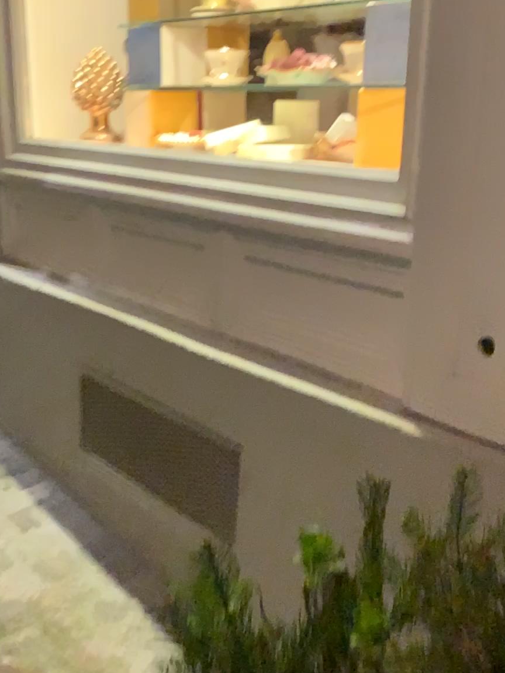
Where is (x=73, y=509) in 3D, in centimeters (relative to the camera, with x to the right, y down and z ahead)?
(-45, 44, 233)

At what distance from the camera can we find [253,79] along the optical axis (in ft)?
7.67

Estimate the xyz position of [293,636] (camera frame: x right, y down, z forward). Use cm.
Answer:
(4, 29, 89)

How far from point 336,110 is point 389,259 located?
1.89 ft

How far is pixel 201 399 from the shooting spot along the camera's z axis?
185 centimetres

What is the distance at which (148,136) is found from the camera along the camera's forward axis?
8.03 ft

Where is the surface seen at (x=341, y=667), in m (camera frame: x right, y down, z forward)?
(0.09, 0.32, 0.90)

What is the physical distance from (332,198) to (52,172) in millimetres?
992

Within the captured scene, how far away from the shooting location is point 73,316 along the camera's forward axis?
2204 millimetres

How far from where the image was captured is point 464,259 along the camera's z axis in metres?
1.33

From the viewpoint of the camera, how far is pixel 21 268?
259 centimetres

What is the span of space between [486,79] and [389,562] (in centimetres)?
66

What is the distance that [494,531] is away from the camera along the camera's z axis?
3.35 ft

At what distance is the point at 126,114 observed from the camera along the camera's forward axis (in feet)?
8.12

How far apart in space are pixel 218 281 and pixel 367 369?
1.43 feet

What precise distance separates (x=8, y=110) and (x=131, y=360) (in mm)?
928

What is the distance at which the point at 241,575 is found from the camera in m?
1.79
